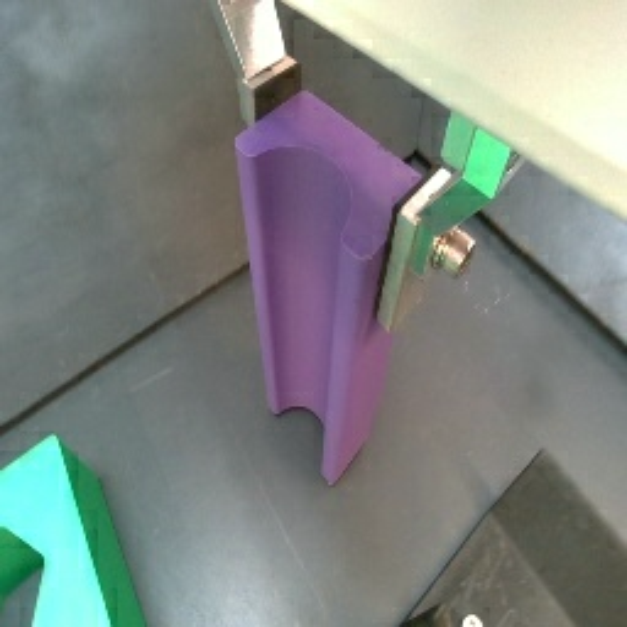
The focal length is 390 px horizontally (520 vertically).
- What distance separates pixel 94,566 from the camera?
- It's 17 cm away.
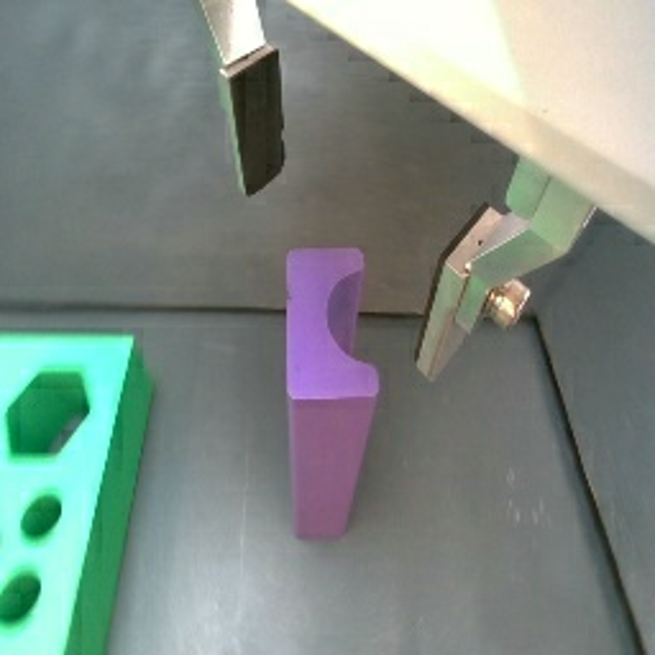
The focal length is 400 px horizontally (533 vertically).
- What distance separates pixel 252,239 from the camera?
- It's 34 cm away.
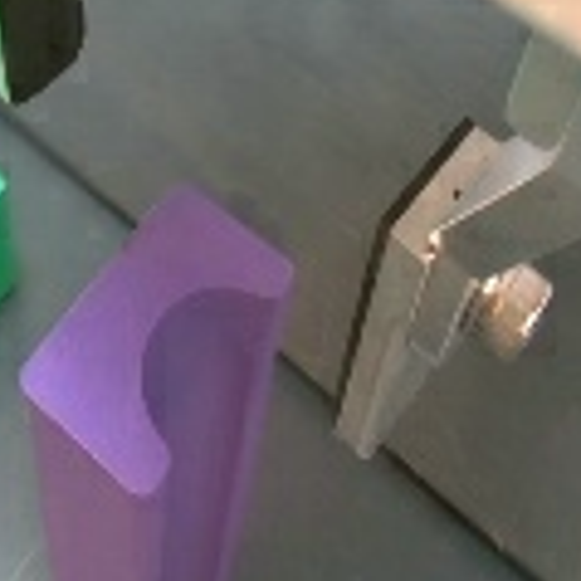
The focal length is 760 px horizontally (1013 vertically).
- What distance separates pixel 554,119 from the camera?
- It's 10 cm away.
